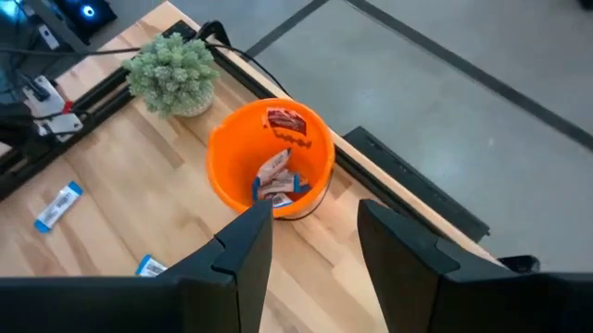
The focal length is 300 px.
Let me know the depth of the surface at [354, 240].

It's 47.4 centimeters away.

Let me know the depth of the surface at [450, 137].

Somewhere near 142.9 centimeters.

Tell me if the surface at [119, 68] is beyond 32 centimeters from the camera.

yep

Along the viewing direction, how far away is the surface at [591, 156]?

132.2 centimeters or so.

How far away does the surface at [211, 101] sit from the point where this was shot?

Estimated at 60.8 centimeters.

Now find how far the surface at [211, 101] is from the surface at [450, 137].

My estimate is 122.5 centimeters.

